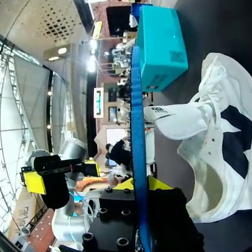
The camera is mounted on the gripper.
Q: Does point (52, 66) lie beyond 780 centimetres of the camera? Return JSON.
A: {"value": false}
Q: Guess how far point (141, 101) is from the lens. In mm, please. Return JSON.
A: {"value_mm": 83}
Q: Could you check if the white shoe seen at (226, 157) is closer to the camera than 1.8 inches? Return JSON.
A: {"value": false}
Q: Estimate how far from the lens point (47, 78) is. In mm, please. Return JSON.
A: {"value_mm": 5097}
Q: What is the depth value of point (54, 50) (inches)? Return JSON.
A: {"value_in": 191.7}
